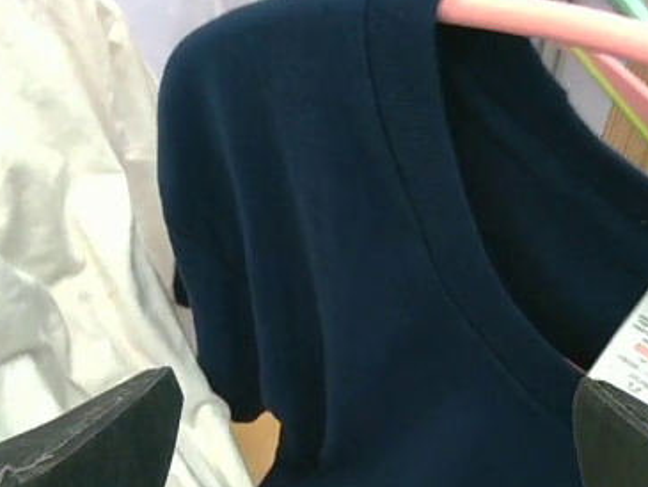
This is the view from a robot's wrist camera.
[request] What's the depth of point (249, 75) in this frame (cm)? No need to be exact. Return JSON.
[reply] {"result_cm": 23}
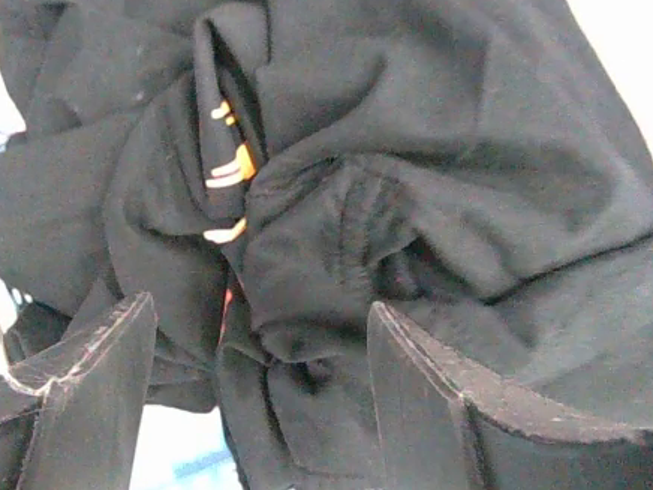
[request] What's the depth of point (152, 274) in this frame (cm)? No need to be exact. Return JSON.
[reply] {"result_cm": 21}
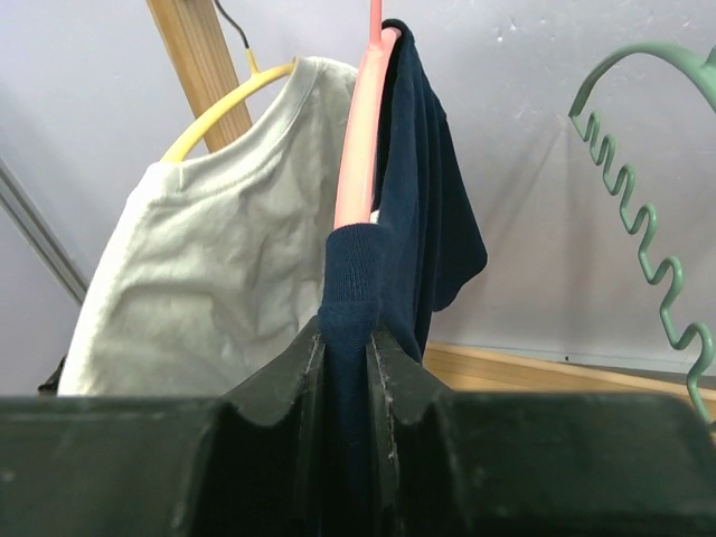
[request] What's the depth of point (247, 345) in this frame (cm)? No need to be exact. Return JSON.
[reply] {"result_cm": 35}
